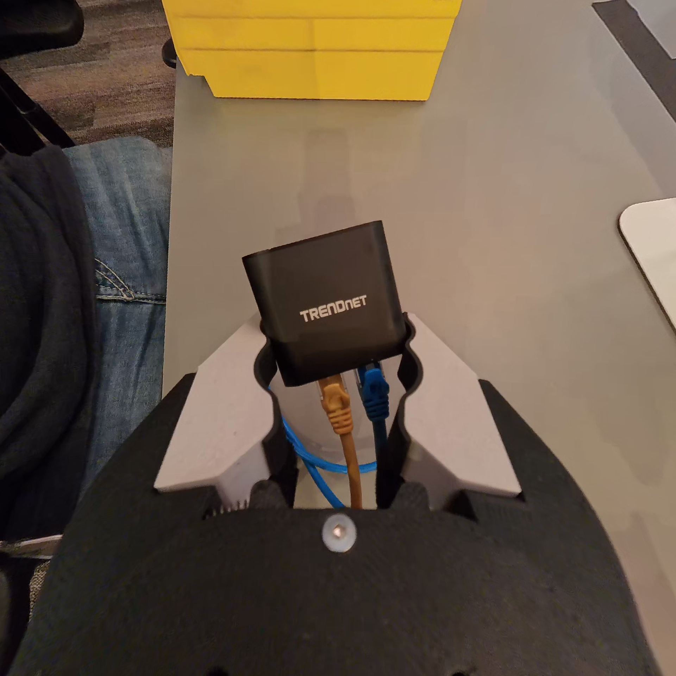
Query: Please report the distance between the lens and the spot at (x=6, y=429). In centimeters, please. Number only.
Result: 19.5
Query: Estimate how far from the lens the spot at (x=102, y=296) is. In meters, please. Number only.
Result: 0.272
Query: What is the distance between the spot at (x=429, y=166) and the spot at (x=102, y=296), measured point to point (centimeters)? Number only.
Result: 36.3
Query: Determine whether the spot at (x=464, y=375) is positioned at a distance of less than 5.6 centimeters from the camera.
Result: no
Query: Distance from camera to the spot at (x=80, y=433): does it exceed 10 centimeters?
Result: yes
